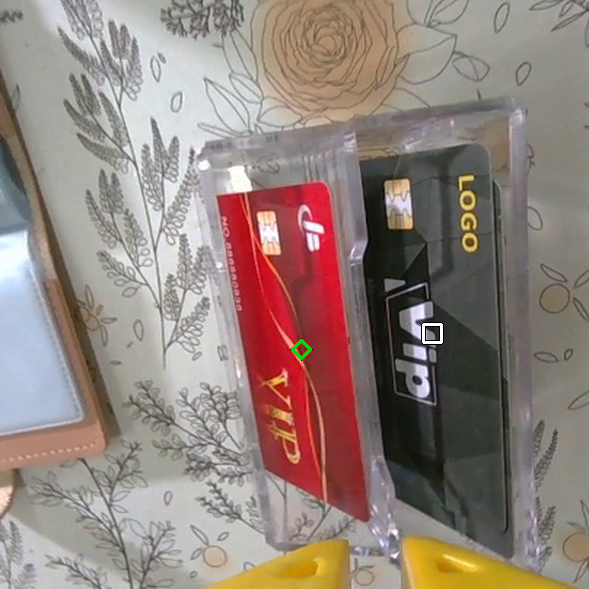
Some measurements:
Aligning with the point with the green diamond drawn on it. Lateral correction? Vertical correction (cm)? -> 1.9 to the left, 0.9 up
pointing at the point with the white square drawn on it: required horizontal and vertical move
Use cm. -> 1.3 to the right, 2.0 up
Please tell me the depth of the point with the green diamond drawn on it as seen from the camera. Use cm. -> 14.7
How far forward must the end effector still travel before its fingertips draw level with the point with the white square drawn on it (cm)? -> 5.0
